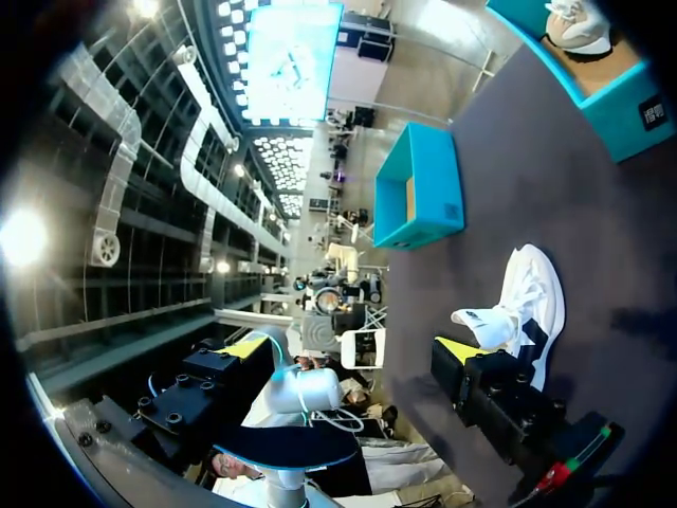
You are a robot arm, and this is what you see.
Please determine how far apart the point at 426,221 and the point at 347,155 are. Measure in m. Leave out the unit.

6.91

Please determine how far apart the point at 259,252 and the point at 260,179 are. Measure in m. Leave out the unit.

2.46

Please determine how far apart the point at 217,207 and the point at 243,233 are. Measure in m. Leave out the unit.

1.61

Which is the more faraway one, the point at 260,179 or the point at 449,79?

point at 260,179

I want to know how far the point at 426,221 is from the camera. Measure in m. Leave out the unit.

0.48

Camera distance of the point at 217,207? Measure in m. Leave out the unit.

4.95

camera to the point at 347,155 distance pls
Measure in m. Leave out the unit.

6.56

